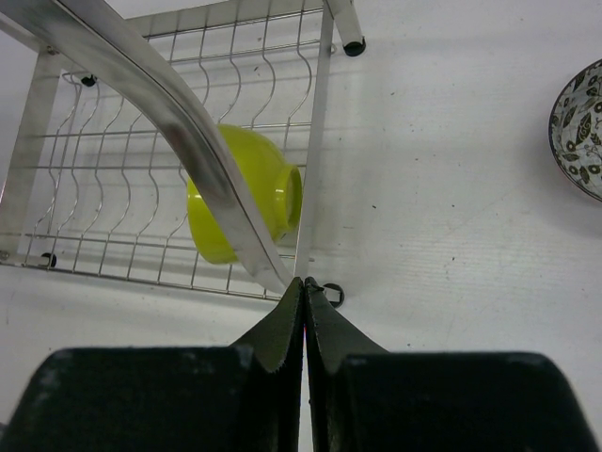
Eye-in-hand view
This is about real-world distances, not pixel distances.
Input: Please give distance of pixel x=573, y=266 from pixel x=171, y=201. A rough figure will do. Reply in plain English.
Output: roughly 388 mm
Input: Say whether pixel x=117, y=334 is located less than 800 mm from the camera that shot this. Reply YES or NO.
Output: YES
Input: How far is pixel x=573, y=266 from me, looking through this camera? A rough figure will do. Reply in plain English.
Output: Around 286 mm.
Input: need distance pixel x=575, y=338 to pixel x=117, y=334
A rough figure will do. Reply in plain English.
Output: Roughly 434 mm in a straight line.
